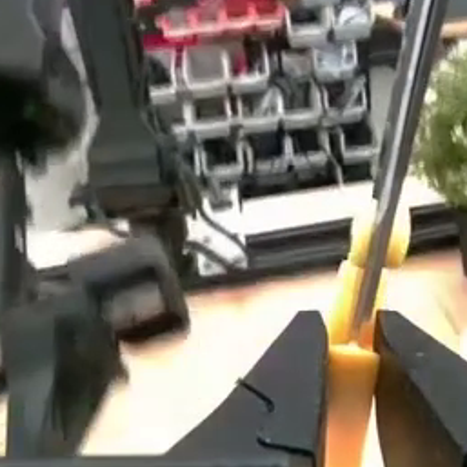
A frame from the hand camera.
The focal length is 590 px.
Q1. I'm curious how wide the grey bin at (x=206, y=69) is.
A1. ~0.6 feet

